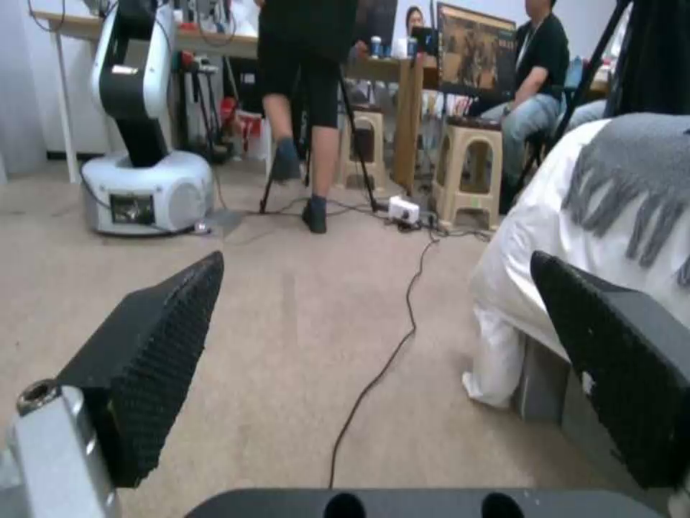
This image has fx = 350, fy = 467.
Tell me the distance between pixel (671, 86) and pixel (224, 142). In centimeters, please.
274cm.
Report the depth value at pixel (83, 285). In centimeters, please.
119cm.
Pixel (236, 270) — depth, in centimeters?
137cm.
